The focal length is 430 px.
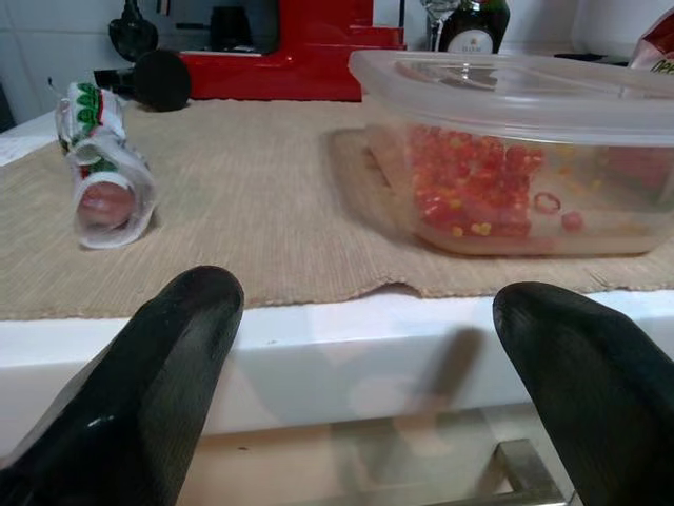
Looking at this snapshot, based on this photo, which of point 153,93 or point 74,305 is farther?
point 153,93

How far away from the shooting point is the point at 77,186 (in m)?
0.156

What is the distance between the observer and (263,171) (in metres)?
0.240

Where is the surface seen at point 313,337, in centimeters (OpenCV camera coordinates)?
(-0.8, 2.4, 12.5)

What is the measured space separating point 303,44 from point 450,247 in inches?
12.77

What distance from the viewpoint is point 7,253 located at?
0.158m

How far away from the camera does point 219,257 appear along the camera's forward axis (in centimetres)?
16.0

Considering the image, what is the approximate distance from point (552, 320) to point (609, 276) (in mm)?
96

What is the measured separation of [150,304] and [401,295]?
0.085 m

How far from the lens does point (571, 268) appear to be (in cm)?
15.9

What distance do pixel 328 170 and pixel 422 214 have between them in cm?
9.9

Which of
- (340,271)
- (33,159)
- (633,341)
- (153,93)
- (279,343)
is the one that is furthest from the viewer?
(153,93)

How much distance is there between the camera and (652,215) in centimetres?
15.3

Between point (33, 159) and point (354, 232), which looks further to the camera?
point (33, 159)

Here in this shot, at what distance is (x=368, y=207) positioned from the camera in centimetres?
19.9

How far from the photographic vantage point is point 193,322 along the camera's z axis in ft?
0.245

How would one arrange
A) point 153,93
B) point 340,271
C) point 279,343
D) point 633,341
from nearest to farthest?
point 633,341
point 279,343
point 340,271
point 153,93

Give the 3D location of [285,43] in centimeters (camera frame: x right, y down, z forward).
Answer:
(-5.1, -20.0, 40.4)

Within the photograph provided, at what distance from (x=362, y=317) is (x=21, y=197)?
0.571 ft

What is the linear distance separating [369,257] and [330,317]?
3.8cm

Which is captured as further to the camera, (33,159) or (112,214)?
(33,159)

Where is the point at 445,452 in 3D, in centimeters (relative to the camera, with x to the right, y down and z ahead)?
(4.6, 8.5, 18.4)

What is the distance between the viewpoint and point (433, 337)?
128 millimetres
